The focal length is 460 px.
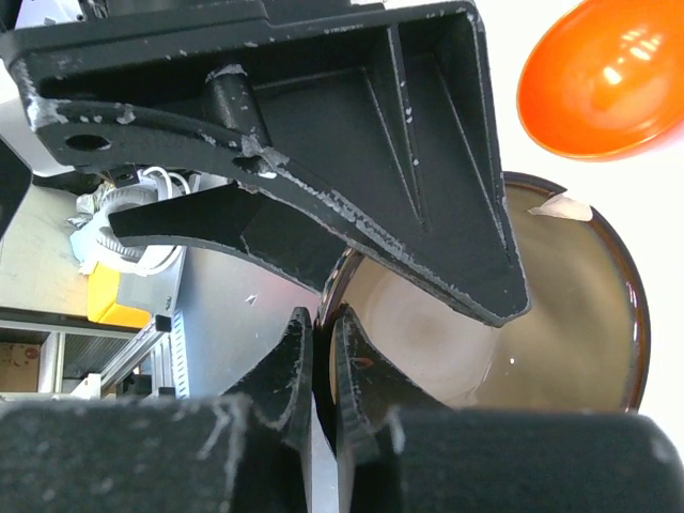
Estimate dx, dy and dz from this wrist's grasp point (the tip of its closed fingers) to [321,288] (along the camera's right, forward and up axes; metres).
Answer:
(-0.004, 0.037, 0.006)

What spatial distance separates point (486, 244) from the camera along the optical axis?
0.122m

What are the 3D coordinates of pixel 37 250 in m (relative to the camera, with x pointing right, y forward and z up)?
(-1.597, 2.371, 0.031)

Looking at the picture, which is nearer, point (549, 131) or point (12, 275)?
point (549, 131)

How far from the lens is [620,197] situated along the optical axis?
0.309m

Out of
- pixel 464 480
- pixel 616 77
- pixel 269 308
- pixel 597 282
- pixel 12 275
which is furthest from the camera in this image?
pixel 12 275

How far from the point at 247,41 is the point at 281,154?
0.024 metres

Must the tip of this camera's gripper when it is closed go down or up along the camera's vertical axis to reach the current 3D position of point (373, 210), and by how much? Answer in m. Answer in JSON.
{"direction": "up", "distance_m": 0.030}

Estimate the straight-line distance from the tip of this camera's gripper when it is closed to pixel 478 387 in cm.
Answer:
6.7

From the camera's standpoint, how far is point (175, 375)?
2.317 ft

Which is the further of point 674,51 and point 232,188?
point 674,51

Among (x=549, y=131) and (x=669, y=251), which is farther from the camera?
(x=549, y=131)

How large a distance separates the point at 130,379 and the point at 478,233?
0.879m

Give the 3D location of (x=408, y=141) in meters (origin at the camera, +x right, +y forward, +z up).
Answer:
(0.016, 0.112, 0.028)

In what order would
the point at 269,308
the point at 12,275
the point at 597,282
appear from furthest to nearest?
the point at 12,275 → the point at 269,308 → the point at 597,282

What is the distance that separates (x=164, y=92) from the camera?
0.096m

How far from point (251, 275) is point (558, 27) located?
44.2 cm

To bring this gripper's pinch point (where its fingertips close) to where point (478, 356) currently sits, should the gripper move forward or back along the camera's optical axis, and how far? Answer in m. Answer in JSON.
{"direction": "forward", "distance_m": 0.023}

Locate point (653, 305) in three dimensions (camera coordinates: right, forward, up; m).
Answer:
(0.189, 0.282, -0.030)

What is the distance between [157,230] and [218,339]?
19.30 inches

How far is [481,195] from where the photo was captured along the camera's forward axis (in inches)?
4.85

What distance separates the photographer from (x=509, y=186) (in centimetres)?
15.6

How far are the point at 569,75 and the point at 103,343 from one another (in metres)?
2.764

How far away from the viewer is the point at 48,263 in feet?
7.810

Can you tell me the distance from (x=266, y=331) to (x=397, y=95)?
481 mm

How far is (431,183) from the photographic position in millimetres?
119

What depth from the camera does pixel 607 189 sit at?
31.6cm
